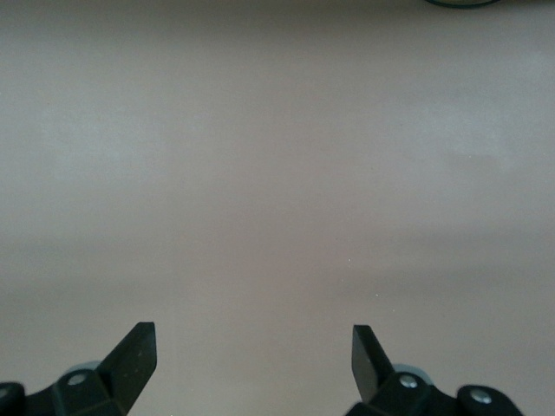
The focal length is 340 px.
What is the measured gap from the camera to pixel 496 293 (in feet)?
1.91

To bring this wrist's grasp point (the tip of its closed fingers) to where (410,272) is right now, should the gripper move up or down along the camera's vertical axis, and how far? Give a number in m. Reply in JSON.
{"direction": "down", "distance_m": 0.049}

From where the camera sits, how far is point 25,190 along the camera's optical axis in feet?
1.81

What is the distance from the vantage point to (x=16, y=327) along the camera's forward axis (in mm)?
575

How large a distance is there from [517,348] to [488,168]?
0.33 meters

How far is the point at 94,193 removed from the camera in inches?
21.80

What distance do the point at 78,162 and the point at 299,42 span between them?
1.343 feet

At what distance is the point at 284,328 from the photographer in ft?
1.92

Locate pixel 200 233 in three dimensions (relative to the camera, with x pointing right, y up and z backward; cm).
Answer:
(-13.3, -4.1, -56.4)

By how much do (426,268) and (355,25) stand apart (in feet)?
1.37

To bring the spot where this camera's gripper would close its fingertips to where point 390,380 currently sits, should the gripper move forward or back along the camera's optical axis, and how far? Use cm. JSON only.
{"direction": "back", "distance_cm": 5.6}

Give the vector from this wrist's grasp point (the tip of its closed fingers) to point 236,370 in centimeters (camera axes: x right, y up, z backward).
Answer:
(-6.6, -22.6, -42.7)

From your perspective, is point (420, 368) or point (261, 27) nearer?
point (261, 27)

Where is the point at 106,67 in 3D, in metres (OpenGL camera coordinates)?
(-0.278, 0.228, -0.532)

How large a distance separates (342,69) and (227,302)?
43.3cm

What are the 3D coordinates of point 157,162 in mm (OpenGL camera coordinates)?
(-201, 77, -550)

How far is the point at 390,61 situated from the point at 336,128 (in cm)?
13.7

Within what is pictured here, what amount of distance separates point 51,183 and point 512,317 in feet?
2.71

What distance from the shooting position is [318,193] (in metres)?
0.56

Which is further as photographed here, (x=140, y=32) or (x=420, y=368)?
(x=420, y=368)

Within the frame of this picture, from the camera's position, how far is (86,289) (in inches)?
22.47

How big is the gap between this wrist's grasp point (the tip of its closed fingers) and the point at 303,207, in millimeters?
406

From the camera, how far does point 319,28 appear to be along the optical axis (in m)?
0.53

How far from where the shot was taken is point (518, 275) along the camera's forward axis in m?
0.58

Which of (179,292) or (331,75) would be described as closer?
(331,75)
